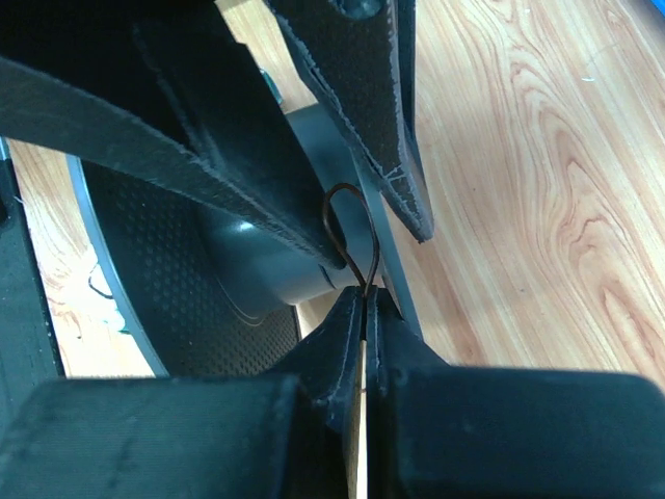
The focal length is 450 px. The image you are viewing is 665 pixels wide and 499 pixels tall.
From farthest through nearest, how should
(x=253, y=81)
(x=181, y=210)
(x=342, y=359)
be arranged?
(x=181, y=210)
(x=253, y=81)
(x=342, y=359)

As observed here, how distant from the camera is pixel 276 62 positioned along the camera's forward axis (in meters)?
0.328

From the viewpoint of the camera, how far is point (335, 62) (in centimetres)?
7.2

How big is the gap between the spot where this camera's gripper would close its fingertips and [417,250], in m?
0.149

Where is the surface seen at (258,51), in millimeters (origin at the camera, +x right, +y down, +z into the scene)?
(-54, -146, 332)

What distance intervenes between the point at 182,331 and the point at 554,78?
28.0 cm

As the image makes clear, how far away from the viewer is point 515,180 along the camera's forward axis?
0.922ft

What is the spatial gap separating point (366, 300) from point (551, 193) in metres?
0.201

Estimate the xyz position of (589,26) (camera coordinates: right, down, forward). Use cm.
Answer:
(17.3, -15.0, 28.5)

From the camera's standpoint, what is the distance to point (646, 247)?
0.849 ft

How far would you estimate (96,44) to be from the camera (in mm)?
70

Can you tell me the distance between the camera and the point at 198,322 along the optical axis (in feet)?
0.478

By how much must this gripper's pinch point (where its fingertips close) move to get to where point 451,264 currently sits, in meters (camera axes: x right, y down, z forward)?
(0.072, -0.008, 0.133)

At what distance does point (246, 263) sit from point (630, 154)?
9.88 inches

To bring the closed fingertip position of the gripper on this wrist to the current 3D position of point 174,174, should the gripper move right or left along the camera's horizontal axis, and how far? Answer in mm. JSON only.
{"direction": "left", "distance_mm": 35}

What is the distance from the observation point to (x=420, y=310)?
0.282 metres

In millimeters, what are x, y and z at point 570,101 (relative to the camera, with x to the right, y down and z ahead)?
(157, -97, 281)

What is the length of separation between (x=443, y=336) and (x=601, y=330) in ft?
0.311

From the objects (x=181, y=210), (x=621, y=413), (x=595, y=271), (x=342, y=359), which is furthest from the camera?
(x=595, y=271)

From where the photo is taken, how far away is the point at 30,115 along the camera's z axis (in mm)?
68

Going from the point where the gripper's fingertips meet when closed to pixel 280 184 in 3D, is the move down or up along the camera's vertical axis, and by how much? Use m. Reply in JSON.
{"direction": "up", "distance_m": 0.033}

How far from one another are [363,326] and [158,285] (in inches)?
2.52

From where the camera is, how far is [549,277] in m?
0.268

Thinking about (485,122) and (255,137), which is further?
(485,122)

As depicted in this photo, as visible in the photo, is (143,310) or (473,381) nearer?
(473,381)

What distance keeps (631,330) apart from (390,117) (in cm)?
25.0
